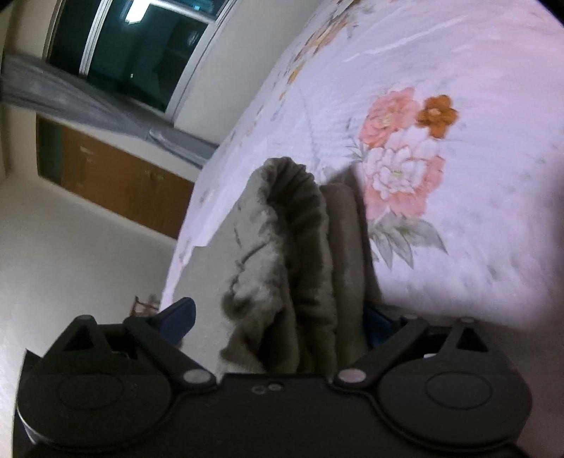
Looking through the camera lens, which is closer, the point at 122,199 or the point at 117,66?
the point at 117,66

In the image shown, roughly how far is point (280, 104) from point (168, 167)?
1.735m

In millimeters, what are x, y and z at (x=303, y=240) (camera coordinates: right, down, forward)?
(12, 0, 132)

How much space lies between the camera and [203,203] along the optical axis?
0.929 meters

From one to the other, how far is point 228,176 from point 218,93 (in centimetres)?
120.8

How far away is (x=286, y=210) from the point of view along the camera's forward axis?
141mm

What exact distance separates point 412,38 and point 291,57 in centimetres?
61.8

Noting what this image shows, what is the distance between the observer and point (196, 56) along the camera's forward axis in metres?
1.340

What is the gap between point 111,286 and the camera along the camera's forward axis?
209.4cm

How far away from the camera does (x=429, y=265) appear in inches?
3.95

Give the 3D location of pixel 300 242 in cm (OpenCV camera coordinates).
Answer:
(1.1, 0.1, 13.2)

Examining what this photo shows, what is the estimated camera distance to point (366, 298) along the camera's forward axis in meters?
0.122

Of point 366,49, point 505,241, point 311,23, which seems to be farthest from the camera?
point 311,23

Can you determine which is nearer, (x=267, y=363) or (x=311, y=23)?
(x=267, y=363)

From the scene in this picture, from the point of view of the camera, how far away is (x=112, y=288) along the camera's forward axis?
6.859 feet

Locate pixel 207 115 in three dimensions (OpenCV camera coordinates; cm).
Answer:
(-49.7, -87.4, 163.6)

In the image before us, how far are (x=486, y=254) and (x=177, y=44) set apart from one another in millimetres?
1920

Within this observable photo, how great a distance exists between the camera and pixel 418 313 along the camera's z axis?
10.3 cm

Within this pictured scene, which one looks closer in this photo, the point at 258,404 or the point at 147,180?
the point at 258,404

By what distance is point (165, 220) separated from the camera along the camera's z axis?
2395mm

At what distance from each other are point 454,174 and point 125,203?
8.727 ft

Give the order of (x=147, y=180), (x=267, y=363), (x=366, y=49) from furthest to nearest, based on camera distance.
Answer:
(x=147, y=180)
(x=366, y=49)
(x=267, y=363)

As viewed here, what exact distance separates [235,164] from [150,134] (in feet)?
4.411
